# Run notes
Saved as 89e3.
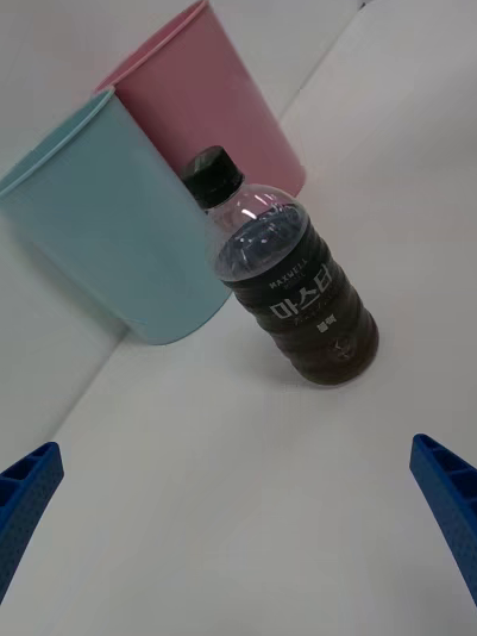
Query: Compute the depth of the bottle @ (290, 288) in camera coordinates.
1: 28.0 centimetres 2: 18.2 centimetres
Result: 1
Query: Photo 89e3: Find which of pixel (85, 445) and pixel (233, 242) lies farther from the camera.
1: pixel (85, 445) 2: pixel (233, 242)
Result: 1
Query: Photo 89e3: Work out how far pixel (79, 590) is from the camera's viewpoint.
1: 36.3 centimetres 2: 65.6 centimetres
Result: 1
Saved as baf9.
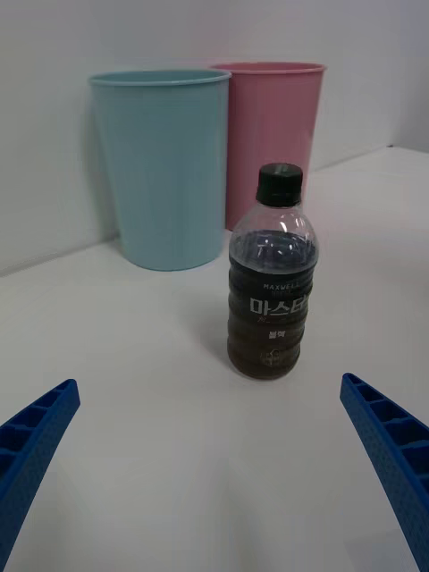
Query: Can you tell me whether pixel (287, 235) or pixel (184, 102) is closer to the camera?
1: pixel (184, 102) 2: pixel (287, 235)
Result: 2
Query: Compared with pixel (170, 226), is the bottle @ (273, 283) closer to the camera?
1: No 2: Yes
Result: 2
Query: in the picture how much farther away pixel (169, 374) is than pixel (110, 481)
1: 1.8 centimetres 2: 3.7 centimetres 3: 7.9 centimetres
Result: 3
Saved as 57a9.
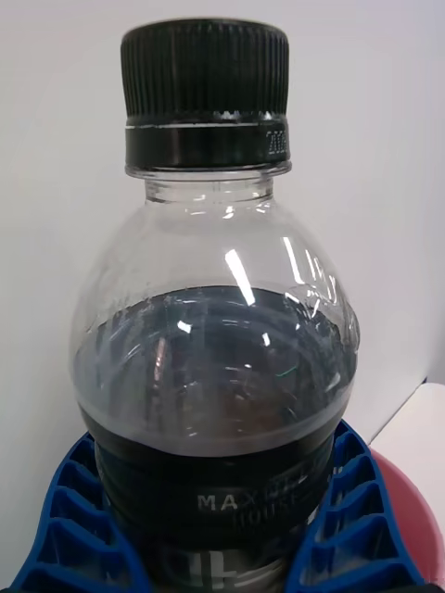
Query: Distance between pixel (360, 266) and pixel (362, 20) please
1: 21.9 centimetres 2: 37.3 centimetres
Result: 1
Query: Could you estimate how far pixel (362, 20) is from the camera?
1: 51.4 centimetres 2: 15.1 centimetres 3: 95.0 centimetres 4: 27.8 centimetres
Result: 4
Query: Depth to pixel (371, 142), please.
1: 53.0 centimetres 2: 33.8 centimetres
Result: 2
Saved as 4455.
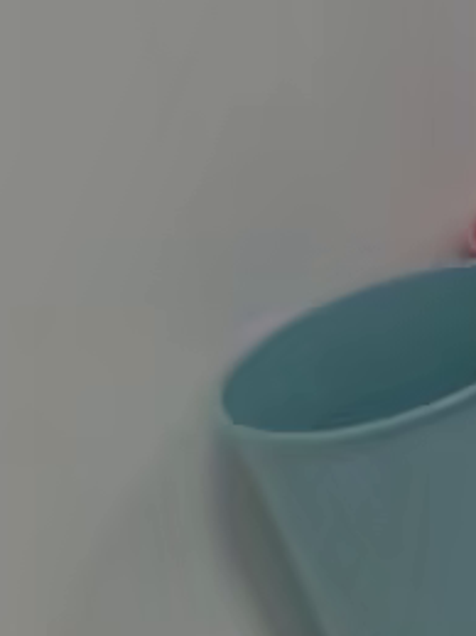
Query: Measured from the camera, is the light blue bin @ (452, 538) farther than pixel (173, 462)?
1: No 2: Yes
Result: 1
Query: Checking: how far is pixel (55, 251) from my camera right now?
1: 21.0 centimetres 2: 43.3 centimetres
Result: 2
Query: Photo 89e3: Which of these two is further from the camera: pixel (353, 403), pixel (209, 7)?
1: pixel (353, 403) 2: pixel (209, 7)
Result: 2
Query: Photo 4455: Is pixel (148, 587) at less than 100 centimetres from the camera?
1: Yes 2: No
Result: 1
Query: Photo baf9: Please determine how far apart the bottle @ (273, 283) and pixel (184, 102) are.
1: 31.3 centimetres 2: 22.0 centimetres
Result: 2
